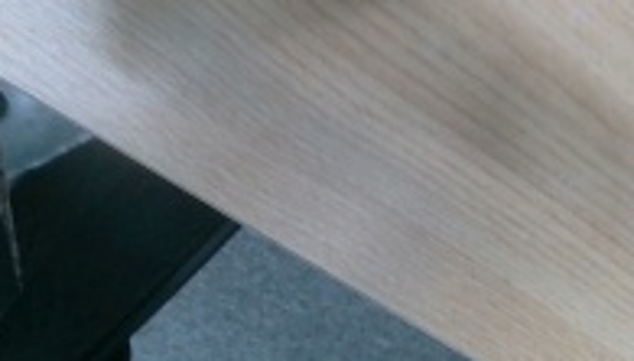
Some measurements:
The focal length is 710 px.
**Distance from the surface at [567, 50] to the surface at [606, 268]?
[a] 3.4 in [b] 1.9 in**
[b]

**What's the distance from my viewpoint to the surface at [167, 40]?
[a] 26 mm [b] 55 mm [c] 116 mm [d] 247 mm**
[c]

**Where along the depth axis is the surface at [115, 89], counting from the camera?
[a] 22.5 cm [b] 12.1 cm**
[b]

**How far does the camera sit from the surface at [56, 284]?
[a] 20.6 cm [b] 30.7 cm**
[b]

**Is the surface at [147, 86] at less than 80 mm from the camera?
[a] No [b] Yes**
[a]

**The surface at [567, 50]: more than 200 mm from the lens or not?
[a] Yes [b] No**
[b]

